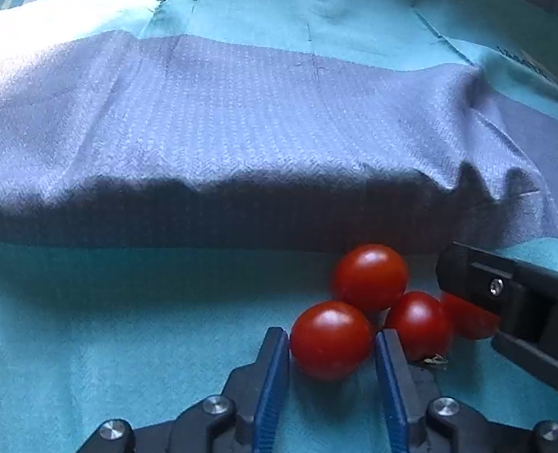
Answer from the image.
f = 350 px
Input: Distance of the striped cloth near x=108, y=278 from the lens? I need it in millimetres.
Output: Around 118 millimetres.
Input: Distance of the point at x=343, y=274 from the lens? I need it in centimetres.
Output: 12.4 centimetres or so.
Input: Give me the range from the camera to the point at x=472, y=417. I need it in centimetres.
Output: About 6.3 centimetres.
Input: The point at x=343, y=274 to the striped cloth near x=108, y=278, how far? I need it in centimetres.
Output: Around 8.7 centimetres, point to point.
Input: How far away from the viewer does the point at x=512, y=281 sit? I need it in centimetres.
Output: Maybe 7.2 centimetres.
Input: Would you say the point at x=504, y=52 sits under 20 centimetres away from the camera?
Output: Nope
